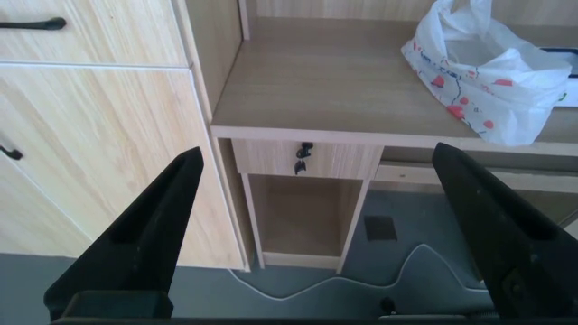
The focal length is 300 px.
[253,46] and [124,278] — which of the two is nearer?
[124,278]

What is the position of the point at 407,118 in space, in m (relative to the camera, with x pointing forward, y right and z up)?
(0.517, 0.209, 0.091)

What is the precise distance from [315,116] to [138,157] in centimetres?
34.5

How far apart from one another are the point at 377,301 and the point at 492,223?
0.956 m

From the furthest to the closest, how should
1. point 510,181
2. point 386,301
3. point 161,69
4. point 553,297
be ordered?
point 386,301
point 510,181
point 161,69
point 553,297

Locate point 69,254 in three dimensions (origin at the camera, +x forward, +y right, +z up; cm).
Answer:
(91.9, -68.2, -25.9)

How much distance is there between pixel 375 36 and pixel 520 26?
15.40 inches

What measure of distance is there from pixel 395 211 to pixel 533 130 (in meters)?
0.693

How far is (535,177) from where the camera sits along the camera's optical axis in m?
0.563

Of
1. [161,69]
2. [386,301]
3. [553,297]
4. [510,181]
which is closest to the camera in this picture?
[553,297]

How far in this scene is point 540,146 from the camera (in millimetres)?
491

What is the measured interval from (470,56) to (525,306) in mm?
673

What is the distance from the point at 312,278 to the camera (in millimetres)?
976

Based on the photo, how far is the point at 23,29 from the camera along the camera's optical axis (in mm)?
381

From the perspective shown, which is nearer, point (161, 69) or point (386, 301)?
point (161, 69)

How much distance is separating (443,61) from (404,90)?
81mm

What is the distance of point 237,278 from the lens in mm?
975

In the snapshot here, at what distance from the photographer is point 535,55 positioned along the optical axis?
1.737ft

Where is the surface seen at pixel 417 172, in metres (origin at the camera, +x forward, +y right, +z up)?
(0.574, 0.251, -0.005)

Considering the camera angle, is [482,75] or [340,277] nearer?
[482,75]

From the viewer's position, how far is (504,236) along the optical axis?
86 millimetres

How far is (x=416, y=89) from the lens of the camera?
22.44 inches

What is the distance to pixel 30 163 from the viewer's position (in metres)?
0.599
